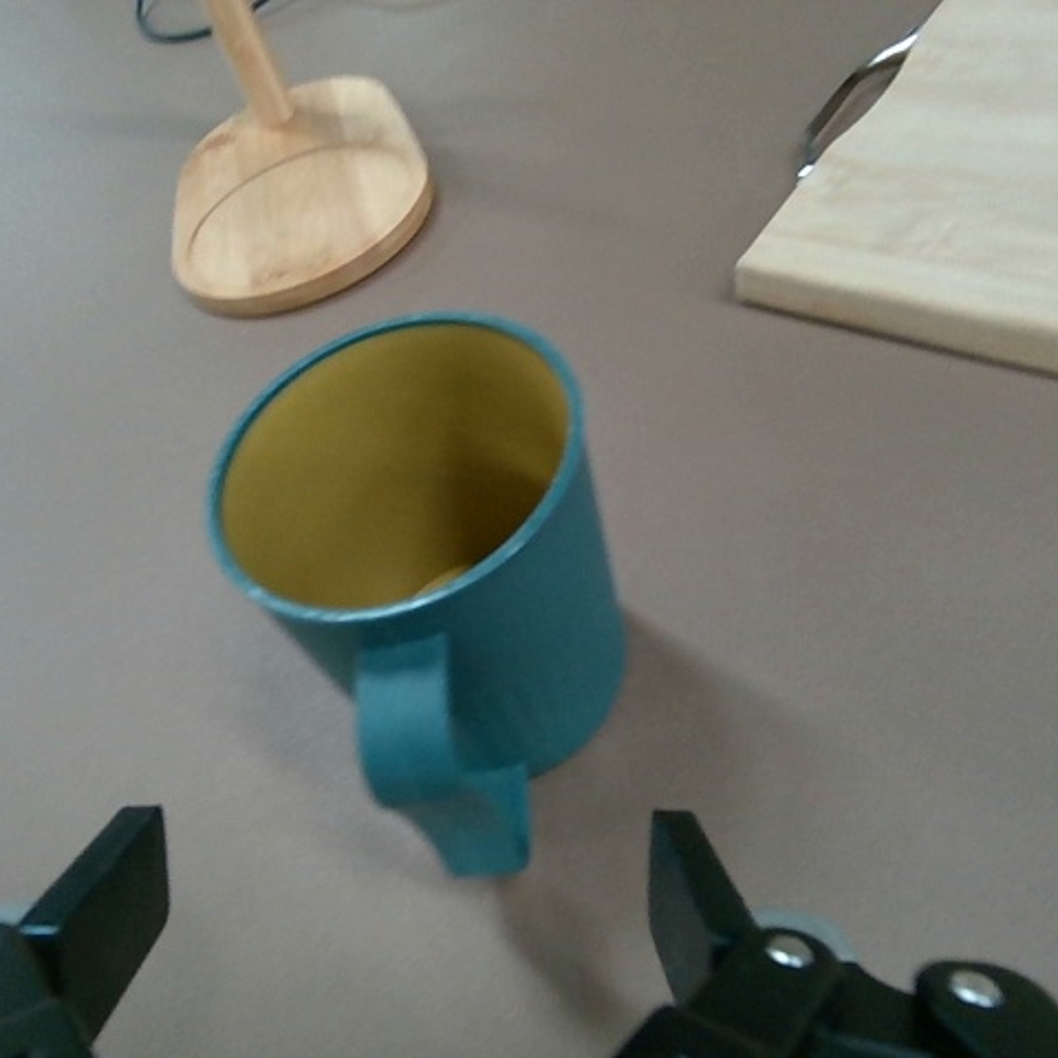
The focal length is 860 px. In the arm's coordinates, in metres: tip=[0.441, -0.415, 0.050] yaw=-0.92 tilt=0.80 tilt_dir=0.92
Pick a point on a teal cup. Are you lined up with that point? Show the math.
Teal cup: at (402, 501)
Where the gripper would land if lowered straight down: (484, 936)
Error right in the image ≈ -0.007 m
Error up in the image ≈ 0.102 m
Image right, in the arm's axes = (cos(yaw), sin(yaw)) = (cos(-0.92), sin(-0.92)) = (0.606, -0.796)
Image up, in the arm's axes = (-sin(yaw), cos(yaw)) = (0.796, 0.606)
Move = error right × image right + error up × image up = -0.007 × (0.606, -0.796) + 0.102 × (0.796, 0.606) = (0.077, 0.067) m
Target = tip + move = (0.441, -0.415) + (0.077, 0.067) = (0.518, -0.348) m
Distance to move = √(0.077² + 0.067²) = 0.102 m
Lined up (within 0.02 m)? 0.102 ≥ 0.02, so no
